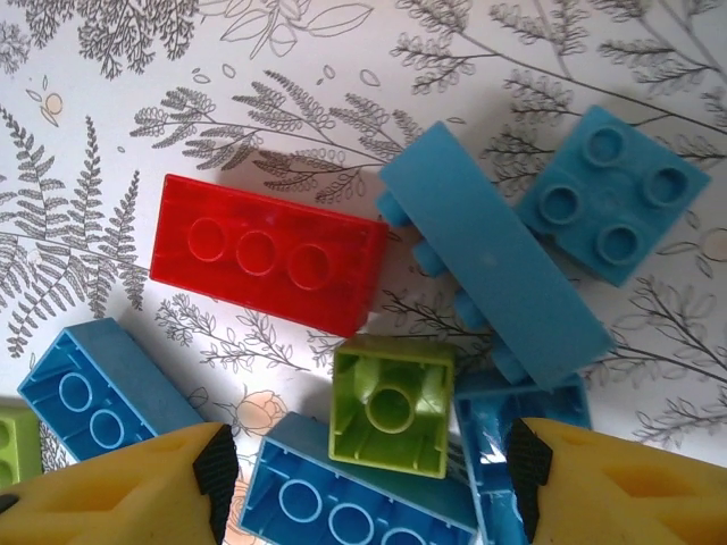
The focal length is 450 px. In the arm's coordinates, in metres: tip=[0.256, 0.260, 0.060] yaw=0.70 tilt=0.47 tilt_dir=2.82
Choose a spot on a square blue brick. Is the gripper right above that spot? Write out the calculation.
Square blue brick: at (489, 403)
Going straight down, the gripper lands at: (396, 400)
Error right in the image: about 0.024 m
Error up in the image: about -0.002 m
Image right, in the arm's axes = (cos(yaw), sin(yaw)) = (cos(0.70), sin(0.70)) = (0.765, 0.644)
Image up, in the arm's axes = (-sin(yaw), cos(yaw)) = (-0.644, 0.765)
Move = error right * image right + error up * image up = 0.024 * (0.765, 0.644) + (-0.002) * (-0.644, 0.765) = (0.020, 0.014) m
Goal = tip + move = (0.256, 0.260) + (0.020, 0.014) = (0.276, 0.274) m
Length of the move = sqrt(0.020^2 + 0.014^2) = 0.024 m
Lined up (within 0.02 m)? 0.024 >= 0.02, so no
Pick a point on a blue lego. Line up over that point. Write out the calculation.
Blue lego: at (97, 391)
Going straight down, the gripper lands at: (396, 400)
Error right in the image: about -0.100 m
Error up in the image: about -0.004 m
Image right, in the arm's axes = (cos(yaw), sin(yaw)) = (cos(0.70), sin(0.70)) = (0.765, 0.644)
Image up, in the arm's axes = (-sin(yaw), cos(yaw)) = (-0.644, 0.765)
Move = error right * image right + error up * image up = -0.100 * (0.765, 0.644) + (-0.004) * (-0.644, 0.765) = (-0.074, -0.067) m
Goal = tip + move = (0.256, 0.260) + (-0.074, -0.067) = (0.182, 0.193) m
Length of the move = sqrt((-0.074)^2 + (-0.067)^2) = 0.100 m
Lined up to begin with (within 0.02 m)? 0.100 >= 0.02, so no
